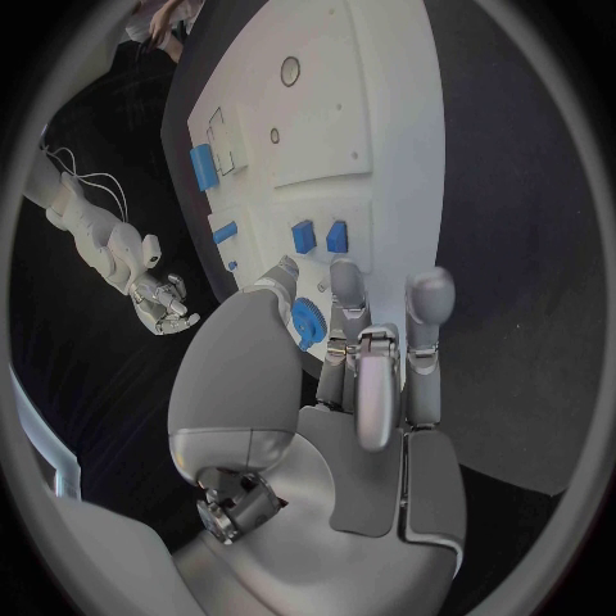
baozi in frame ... nope
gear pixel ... [303, 322]
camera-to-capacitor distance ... not in view
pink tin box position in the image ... not in this picture
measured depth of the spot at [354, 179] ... 11.8 centimetres
